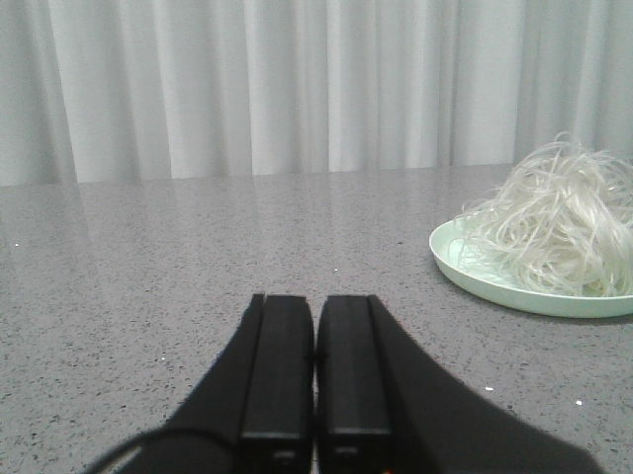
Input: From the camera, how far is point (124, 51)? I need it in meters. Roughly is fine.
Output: roughly 0.76 m
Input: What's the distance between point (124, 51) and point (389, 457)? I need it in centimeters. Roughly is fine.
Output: roughly 81 cm
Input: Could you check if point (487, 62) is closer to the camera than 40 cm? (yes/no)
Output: no
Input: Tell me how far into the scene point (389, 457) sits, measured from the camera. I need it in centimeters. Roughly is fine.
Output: roughly 8 cm
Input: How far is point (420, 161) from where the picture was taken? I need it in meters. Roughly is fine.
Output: roughly 0.80 m
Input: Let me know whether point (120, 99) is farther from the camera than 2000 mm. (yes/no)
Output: no
